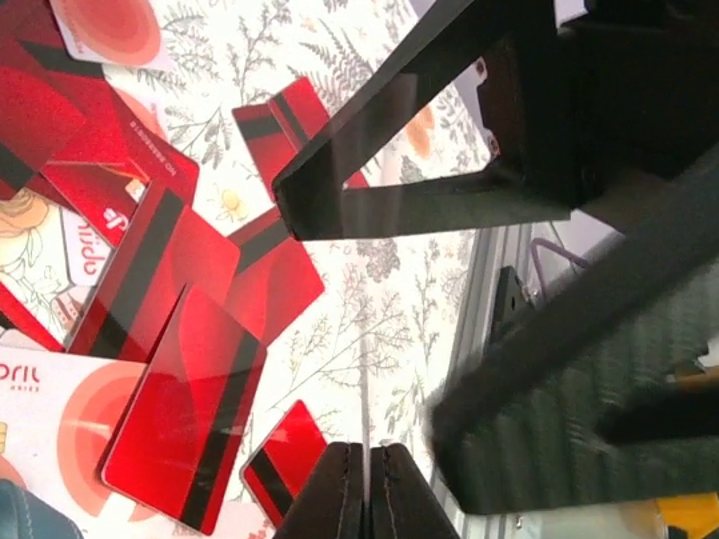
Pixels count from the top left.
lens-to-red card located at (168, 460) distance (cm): 20.9
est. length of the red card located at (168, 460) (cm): 8.2
